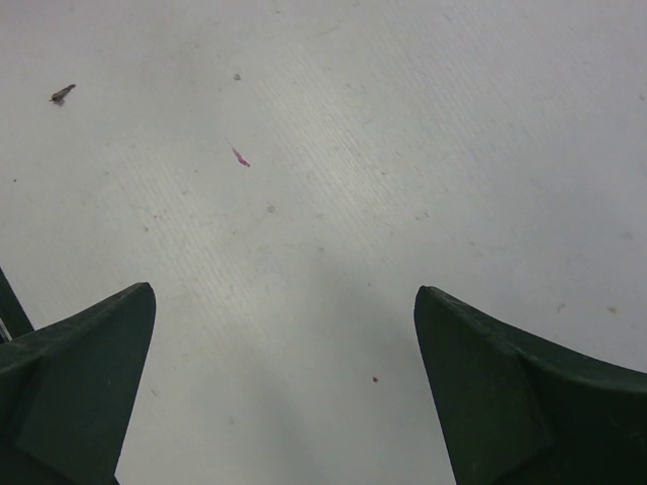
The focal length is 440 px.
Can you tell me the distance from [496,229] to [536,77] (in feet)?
0.328

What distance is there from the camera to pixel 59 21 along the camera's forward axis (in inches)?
12.10

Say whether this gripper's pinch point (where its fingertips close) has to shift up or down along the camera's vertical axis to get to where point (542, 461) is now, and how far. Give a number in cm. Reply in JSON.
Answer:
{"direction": "down", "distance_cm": 2.1}

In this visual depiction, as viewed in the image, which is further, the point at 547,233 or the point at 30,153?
the point at 30,153

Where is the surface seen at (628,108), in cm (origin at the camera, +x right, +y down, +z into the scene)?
(18.7, -8.3, 28.2)

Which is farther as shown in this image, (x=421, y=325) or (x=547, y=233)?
(x=547, y=233)

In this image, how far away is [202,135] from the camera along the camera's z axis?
0.298 metres

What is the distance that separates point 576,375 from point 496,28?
274mm

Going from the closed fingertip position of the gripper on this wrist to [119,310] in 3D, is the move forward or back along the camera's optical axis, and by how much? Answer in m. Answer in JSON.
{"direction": "back", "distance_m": 0.032}

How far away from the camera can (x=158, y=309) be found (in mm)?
296

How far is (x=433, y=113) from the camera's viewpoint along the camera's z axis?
0.947 ft

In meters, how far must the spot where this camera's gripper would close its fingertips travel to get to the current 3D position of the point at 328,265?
0.142

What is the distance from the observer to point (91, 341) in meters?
0.099

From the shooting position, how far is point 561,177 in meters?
0.283

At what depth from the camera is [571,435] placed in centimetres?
7.2

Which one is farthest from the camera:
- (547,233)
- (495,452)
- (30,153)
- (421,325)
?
(30,153)

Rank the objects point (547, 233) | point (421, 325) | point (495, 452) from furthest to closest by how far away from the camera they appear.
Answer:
point (547, 233), point (421, 325), point (495, 452)

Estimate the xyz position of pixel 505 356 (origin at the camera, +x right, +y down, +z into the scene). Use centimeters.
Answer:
(3.7, 2.3, 9.2)

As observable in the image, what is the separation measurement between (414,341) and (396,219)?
0.257ft

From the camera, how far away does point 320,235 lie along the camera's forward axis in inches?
11.43

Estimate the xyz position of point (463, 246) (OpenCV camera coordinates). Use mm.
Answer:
(88, 2, 285)

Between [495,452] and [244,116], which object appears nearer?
[495,452]

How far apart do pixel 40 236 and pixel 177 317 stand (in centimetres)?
11.9

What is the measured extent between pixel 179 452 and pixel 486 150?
0.937 feet

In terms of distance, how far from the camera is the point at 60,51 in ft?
1.006

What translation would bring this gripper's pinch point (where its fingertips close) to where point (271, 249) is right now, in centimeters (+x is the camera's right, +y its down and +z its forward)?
(-2.1, -1.4, 14.3)

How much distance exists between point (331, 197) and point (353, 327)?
0.283ft
